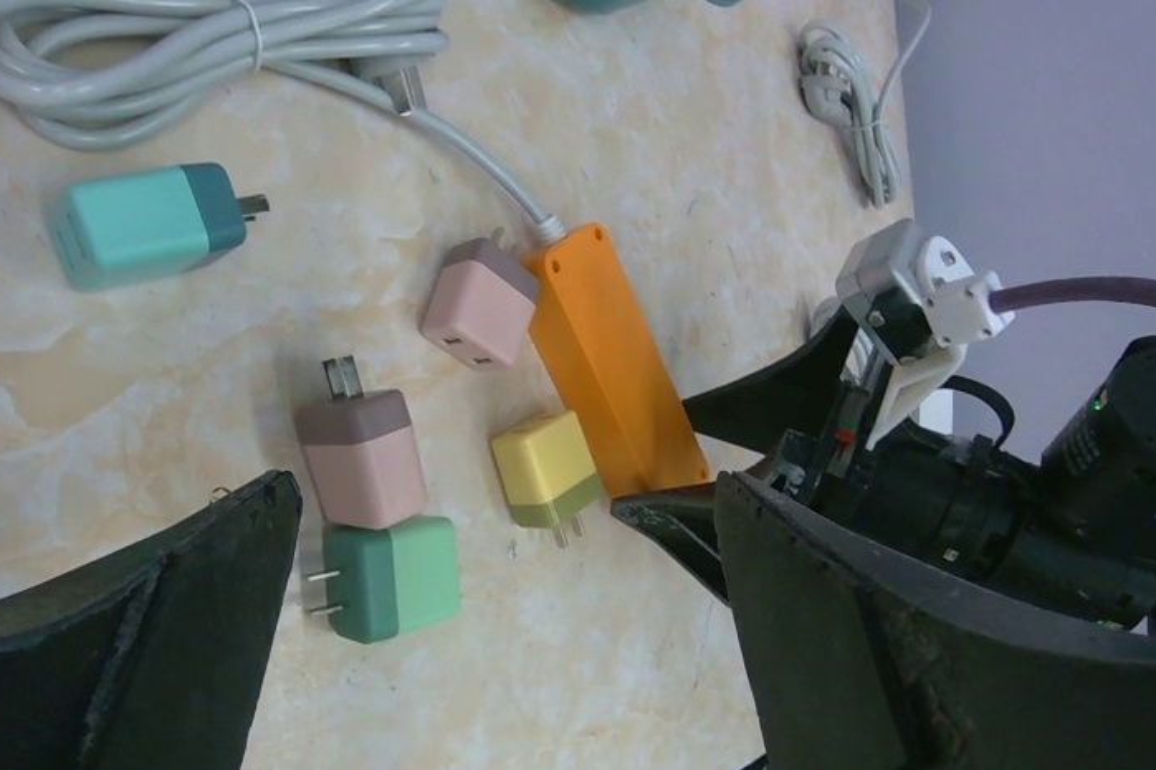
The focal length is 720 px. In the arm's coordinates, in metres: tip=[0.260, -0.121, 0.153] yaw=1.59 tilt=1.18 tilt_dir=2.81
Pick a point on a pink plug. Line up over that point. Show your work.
Pink plug: pixel (480, 309)
Going straight down, the gripper lands at: (254, 505)
Offset right in the image: about 0.081 m
Offset up in the image: about 0.082 m
Image right, in the arm's axes = (cos(yaw), sin(yaw)) = (cos(1.59), sin(1.59)) = (-0.019, 1.000)
Image up, in the arm's axes = (-sin(yaw), cos(yaw)) = (-1.000, -0.019)
Move = offset right * image right + offset up * image up = 0.081 * (-0.019, 1.000) + 0.082 * (-1.000, -0.019) = (-0.084, 0.079) m
Goal = tip + move = (0.260, -0.121) + (-0.084, 0.079) = (0.176, -0.042) m
Distance to move = sqrt((-0.084)^2 + 0.079^2) = 0.115 m
Lined up before the move (within 0.02 m)? 0.115 >= 0.02, so no
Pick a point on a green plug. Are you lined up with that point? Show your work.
Green plug: pixel (392, 569)
Going straight down, the gripper lands at: (254, 505)
Offset right in the image: about 0.044 m
Offset up in the image: about -0.023 m
Image right, in the arm's axes = (cos(yaw), sin(yaw)) = (cos(1.59), sin(1.59)) = (-0.019, 1.000)
Image up, in the arm's axes = (-sin(yaw), cos(yaw)) = (-1.000, -0.019)
Move = offset right * image right + offset up * image up = 0.044 * (-0.019, 1.000) + (-0.023) * (-1.000, -0.019) = (0.022, 0.044) m
Goal = tip + move = (0.260, -0.121) + (0.022, 0.044) = (0.282, -0.077) m
Distance to move = sqrt(0.022^2 + 0.044^2) = 0.049 m
Lined up (within 0.02 m)? 0.049 >= 0.02, so no
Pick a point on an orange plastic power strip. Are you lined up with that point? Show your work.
Orange plastic power strip: pixel (592, 337)
Going straight down, the gripper lands at: (254, 505)
Offset right in the image: about 0.147 m
Offset up in the image: about 0.082 m
Image right, in the arm's axes = (cos(yaw), sin(yaw)) = (cos(1.59), sin(1.59)) = (-0.019, 1.000)
Image up, in the arm's axes = (-sin(yaw), cos(yaw)) = (-1.000, -0.019)
Move = offset right * image right + offset up * image up = 0.147 * (-0.019, 1.000) + 0.082 * (-1.000, -0.019) = (-0.085, 0.145) m
Goal = tip + move = (0.260, -0.121) + (-0.085, 0.145) = (0.175, 0.024) m
Distance to move = sqrt((-0.085)^2 + 0.145^2) = 0.168 m
Lined up (within 0.02 m)? 0.168 >= 0.02, so no
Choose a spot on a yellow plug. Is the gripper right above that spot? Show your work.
Yellow plug: pixel (543, 461)
Going straight down, the gripper lands at: (254, 505)
Offset right in the image: about 0.119 m
Offset up in the image: about 0.022 m
Image right, in the arm's axes = (cos(yaw), sin(yaw)) = (cos(1.59), sin(1.59)) = (-0.019, 1.000)
Image up, in the arm's axes = (-sin(yaw), cos(yaw)) = (-1.000, -0.019)
Move = offset right * image right + offset up * image up = 0.119 * (-0.019, 1.000) + 0.022 * (-1.000, -0.019) = (-0.024, 0.119) m
Goal = tip + move = (0.260, -0.121) + (-0.024, 0.119) = (0.236, -0.002) m
Distance to move = sqrt((-0.024)^2 + 0.119^2) = 0.121 m
Lined up (within 0.02 m)? 0.121 >= 0.02, so no
